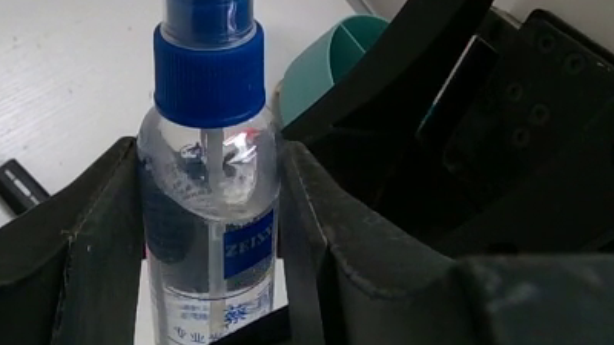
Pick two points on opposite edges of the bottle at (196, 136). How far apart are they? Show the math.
True size ≈ 2.9 cm
Endpoints: (139, 139), (277, 134)
Size in the image = √((277 − 139)² + (139 − 134)²) = 138 px
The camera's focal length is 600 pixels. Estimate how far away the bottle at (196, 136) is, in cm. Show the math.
Depth = focal length × true size / size in the image = 600 × 2.9 / 138 = 12.6 cm
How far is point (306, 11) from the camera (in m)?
0.669
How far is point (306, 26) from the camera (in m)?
0.657
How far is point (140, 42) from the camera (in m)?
0.527
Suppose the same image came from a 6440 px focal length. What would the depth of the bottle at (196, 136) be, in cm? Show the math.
Depth = focal length × true size / size in the image = 6440 × 2.9 / 138 = 135.3 cm
